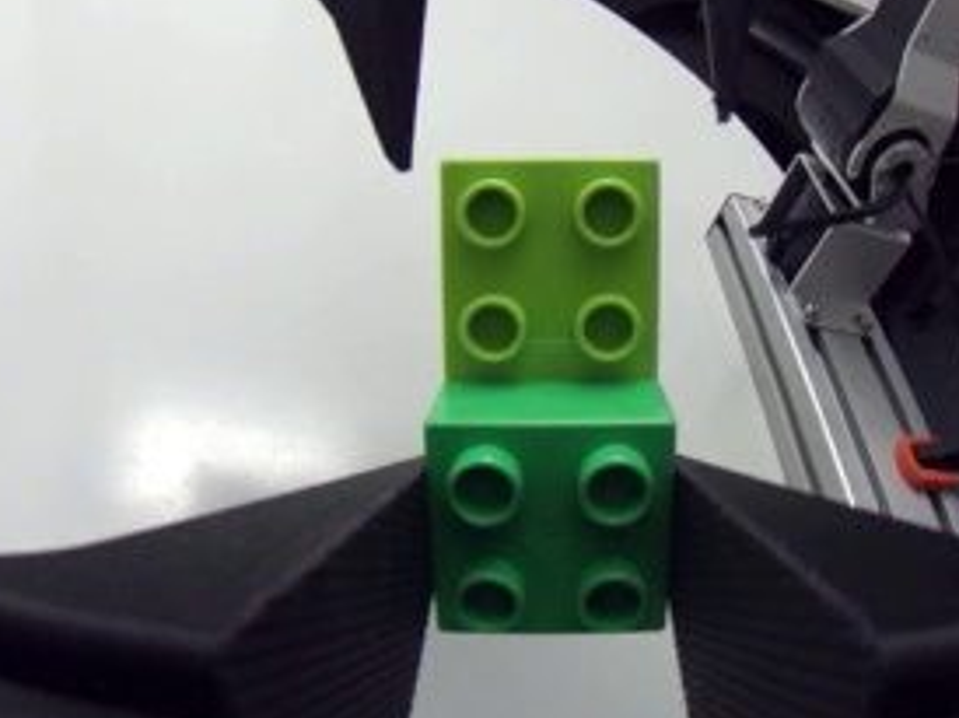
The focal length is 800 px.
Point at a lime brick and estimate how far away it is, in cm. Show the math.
Location: (547, 218)
Endpoints: (442, 271), (656, 271)
Size in pixels = 656 - 442 = 214 px
Actual size ~ 2.9 cm
Distance from the camera = focal length * actual size / size in pixels = 800 * 2.9 / 214 = 10.8 cm
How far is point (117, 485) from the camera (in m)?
0.26
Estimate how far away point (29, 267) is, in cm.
31.8
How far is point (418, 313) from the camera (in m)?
0.39
